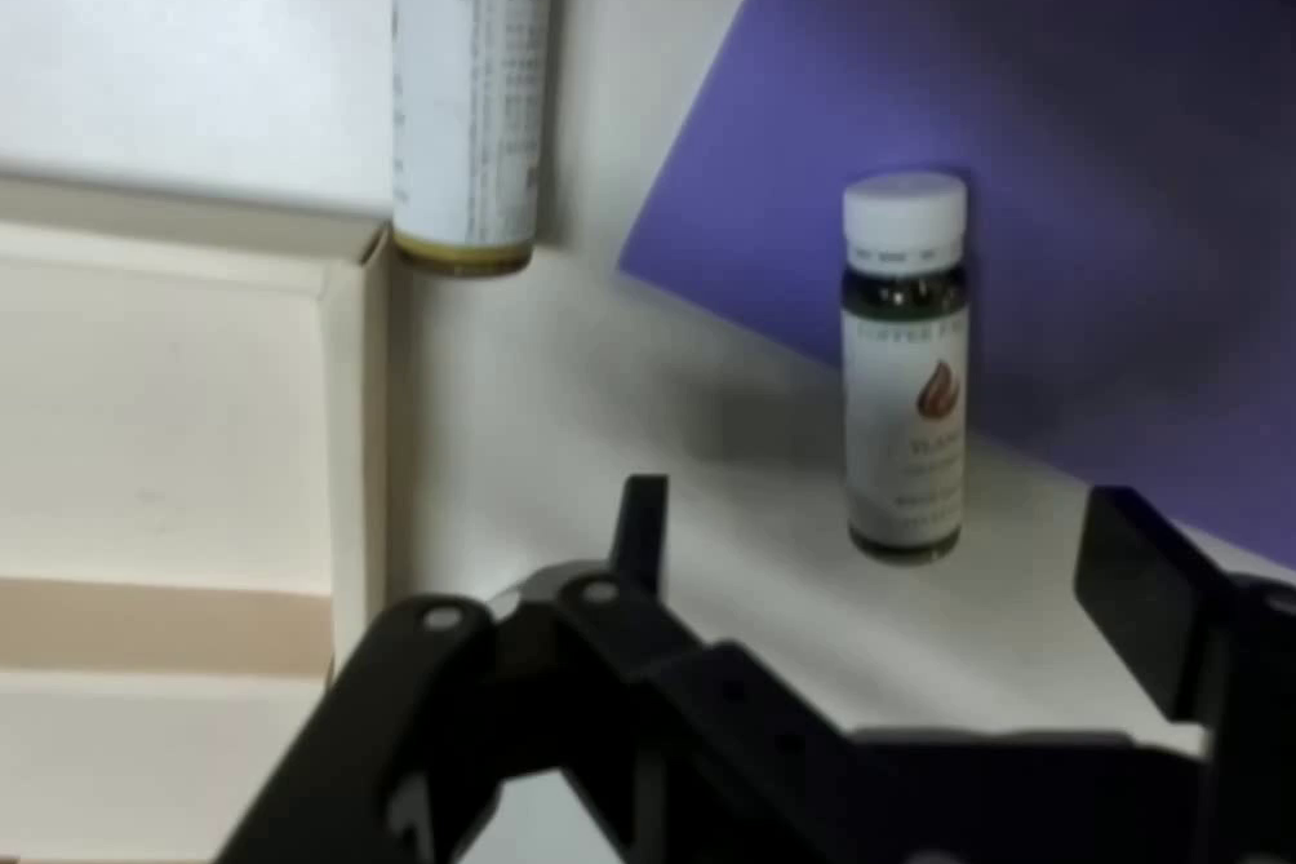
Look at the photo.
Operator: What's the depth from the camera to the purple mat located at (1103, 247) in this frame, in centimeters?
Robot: 19.4cm
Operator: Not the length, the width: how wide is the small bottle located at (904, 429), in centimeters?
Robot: 2.5cm
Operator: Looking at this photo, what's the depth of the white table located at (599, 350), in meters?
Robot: 0.195m
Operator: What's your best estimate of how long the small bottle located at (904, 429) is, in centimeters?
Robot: 7.9cm
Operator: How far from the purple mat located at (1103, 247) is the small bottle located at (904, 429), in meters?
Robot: 0.055m
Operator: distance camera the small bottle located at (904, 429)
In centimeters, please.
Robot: 19.2cm
